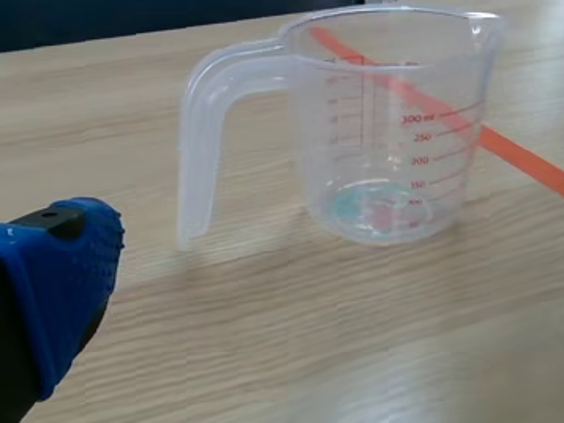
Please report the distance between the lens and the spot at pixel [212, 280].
25.8 centimetres.

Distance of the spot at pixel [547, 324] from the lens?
22.6 centimetres.

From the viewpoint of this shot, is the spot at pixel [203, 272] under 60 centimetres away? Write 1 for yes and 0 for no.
1

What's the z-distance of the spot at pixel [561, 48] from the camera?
52.2 centimetres.

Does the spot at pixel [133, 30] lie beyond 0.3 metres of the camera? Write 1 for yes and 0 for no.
1

